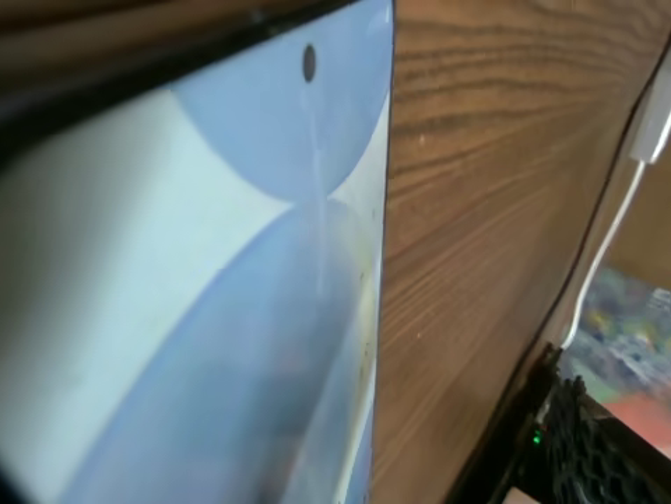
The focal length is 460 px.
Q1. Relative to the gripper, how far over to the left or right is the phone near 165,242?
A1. Left by 0.025 m

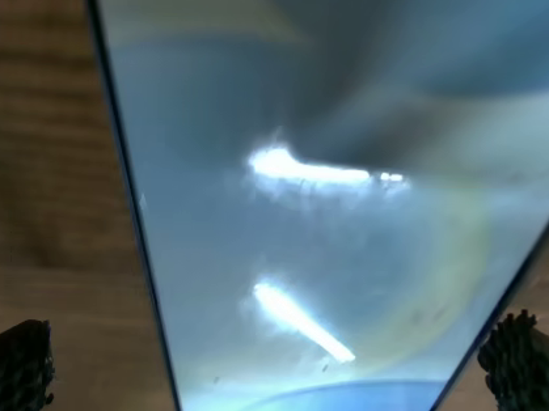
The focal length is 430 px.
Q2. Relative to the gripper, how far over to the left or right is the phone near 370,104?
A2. Right by 0.020 m

